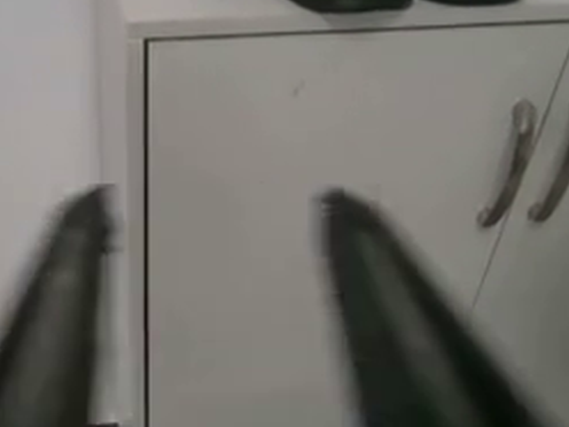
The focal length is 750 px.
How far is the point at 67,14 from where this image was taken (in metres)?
0.702

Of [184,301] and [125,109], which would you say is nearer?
[125,109]

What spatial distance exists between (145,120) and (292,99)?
0.090 metres

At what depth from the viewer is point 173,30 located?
40.7cm

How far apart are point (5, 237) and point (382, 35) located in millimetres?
540

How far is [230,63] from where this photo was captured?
0.433m

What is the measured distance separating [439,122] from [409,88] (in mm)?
39

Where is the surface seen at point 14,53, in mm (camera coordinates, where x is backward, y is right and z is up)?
(-707, -266, 158)

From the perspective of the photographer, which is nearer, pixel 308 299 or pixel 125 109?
pixel 125 109

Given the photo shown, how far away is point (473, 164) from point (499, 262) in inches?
4.24

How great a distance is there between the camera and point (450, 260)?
597mm

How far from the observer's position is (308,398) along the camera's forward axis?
2.161 feet

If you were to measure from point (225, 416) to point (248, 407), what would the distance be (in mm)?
21

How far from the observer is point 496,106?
20.41 inches

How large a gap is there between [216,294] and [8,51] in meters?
0.350

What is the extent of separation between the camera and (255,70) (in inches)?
17.33

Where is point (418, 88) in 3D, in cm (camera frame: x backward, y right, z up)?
(-48.8, 8.0, 7.7)

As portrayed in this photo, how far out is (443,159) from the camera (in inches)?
20.93

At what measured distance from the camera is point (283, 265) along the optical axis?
0.545 m

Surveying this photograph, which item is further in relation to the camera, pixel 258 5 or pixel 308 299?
pixel 308 299

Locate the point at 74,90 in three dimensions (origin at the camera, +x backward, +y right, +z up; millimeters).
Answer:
(-747, -217, 126)
